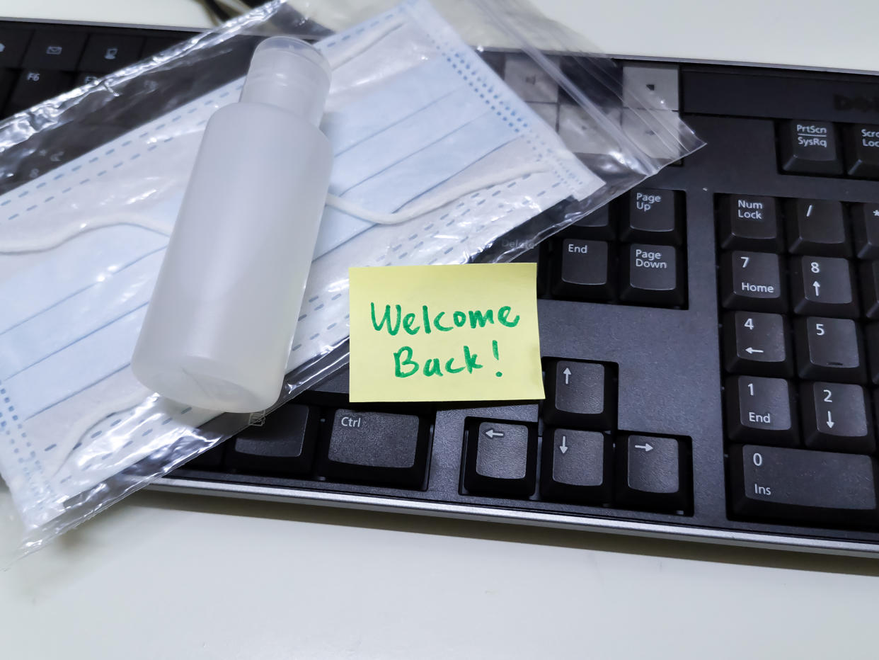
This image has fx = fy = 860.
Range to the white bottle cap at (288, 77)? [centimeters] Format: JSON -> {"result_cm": 22.2}
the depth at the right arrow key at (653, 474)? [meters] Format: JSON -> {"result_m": 0.214}
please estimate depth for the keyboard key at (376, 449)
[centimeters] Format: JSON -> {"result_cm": 21.5}
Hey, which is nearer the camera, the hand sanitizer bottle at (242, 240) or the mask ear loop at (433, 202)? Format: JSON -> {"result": "hand sanitizer bottle"}
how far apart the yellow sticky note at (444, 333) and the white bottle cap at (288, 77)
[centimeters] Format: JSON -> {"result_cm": 7.8}
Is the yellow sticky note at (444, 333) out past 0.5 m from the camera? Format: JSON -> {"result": false}
